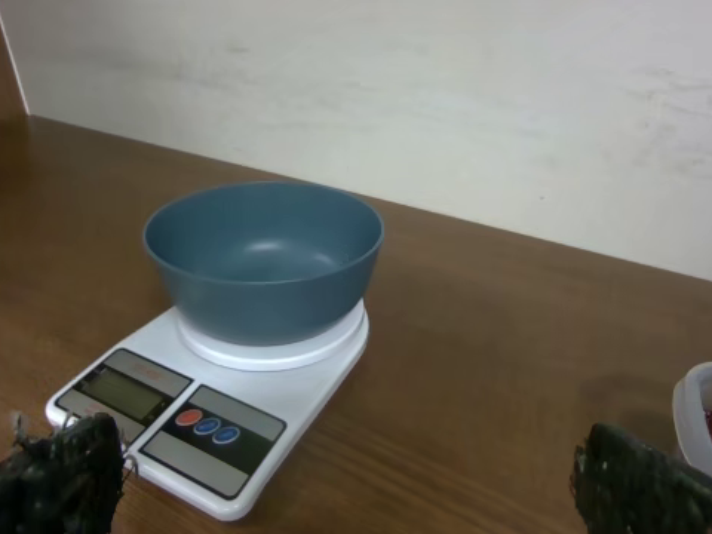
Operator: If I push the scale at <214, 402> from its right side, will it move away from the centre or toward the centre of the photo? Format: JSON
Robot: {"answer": "away from the centre"}
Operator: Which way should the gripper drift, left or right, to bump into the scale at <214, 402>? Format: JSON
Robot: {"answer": "left"}
